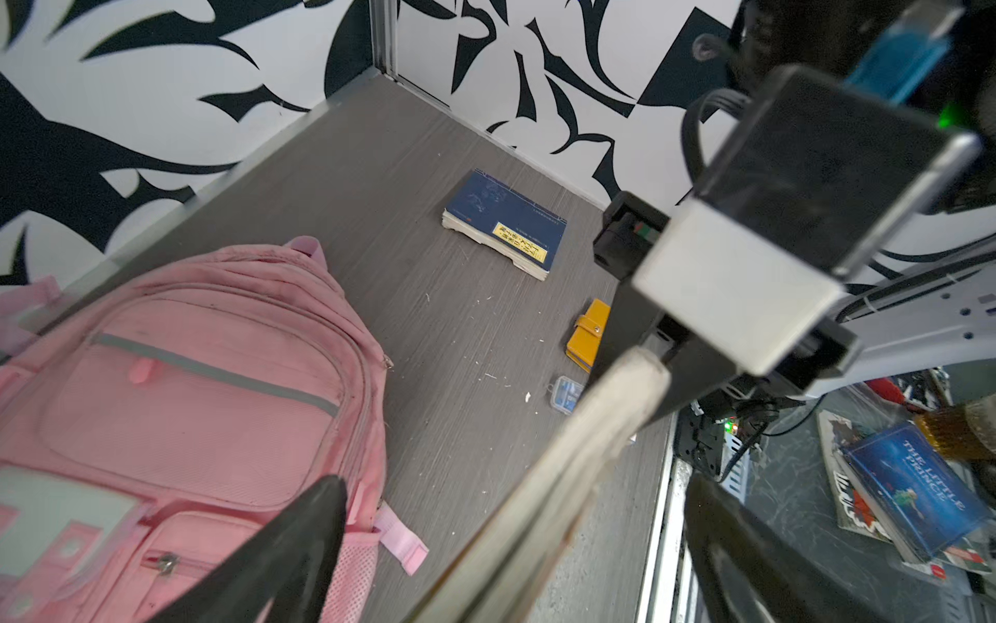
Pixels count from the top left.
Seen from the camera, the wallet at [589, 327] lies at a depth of 20.6 inches.
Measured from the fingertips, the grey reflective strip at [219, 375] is 13.8 inches away.
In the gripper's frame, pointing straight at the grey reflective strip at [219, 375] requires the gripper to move down.
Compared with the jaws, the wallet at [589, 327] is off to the right.
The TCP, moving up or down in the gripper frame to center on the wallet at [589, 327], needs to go 7.2 inches down.
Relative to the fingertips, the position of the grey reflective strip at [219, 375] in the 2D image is higher.
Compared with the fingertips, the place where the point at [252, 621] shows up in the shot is lower.
